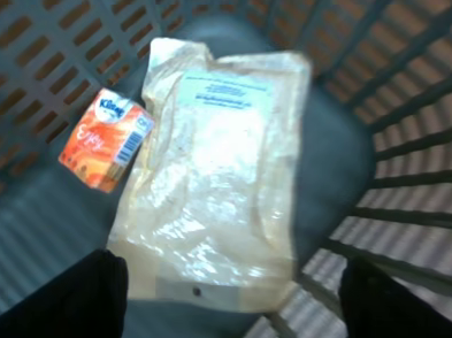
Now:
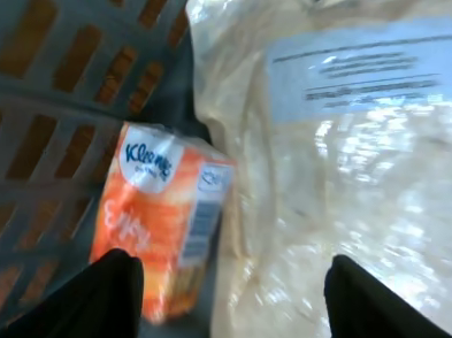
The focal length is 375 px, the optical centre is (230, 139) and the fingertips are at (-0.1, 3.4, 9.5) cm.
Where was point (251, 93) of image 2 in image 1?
[172, 90]
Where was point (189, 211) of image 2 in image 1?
[127, 134]
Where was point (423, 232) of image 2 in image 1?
[233, 171]
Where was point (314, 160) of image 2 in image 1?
[192, 125]
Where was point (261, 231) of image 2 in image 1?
[158, 156]
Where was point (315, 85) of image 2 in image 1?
[201, 93]
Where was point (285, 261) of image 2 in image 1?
[167, 171]
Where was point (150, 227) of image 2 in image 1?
[104, 138]
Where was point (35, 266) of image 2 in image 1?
[26, 151]
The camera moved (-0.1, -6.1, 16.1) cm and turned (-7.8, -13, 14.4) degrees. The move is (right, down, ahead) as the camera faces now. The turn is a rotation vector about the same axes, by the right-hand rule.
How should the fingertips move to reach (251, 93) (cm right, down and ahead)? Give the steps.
Match in image 1: (172, 90)
Lens distortion: small
Corrected for the turn = (172, 90) rotated by (7.8, 13, -14.4) degrees = (239, 44)
Disparity in y = 44 - 93 = -49 px
Pixels from centre = 44 - 139 = -95 px
Depth = (focal length * move down - pixels from centre * move ahead) / disparity = (375 * (-6.1) - (-95) * 16.1) / (-49) = (-2287.5 - (-1529.5)) / (-49) = -758 / (-49) = 15.5 cm
Right of the camera = (x - centre x) * depth / focal length = (251 - 230) * 15.5 / 375 = 0.9 cm
Down from the camera = (y - centre y) * depth / focal length = (93 - 139) * 15.5 / 375 = -1.9 cm
From the fingertips = (right, down, depth) - fingertips = (0.9, -1.9, 15.5) - (-0.1, 3.4, 9.5) = (1.0, -5.3, 6.0) cm
Between the fingers? no
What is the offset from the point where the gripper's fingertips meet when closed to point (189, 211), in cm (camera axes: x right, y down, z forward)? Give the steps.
Match in image 1: (127, 134)
Lens distortion: small
Corrected for the turn = (127, 134) rotated by (7.8, 13, -14.4) degrees = (209, 99)
Disparity in y = 99 - 211 = -112 px
Pixels from centre = 99 - 139 = -40 px
Depth = (focal length * move down - pixels from centre * move ahead) / disparity = (375 * (-6.1) - (-40) * 16.1) / (-112) = (-2287.5 - (-644)) / (-112) = -1643.5 / (-112) = 14.7 cm
Right of the camera = (x - centre x) * depth / focal length = (189 - 230) * 14.7 / 375 = -1.6 cm
Down from the camera = (y - centre y) * depth / focal length = (211 - 139) * 14.7 / 375 = 2.8 cm
From the fingertips = (right, down, depth) - fingertips = (-1.6, 2.8, 14.7) - (-0.1, 3.4, 9.5) = (-1.5, -0.6, 5.2) cm
Between the fingers? no
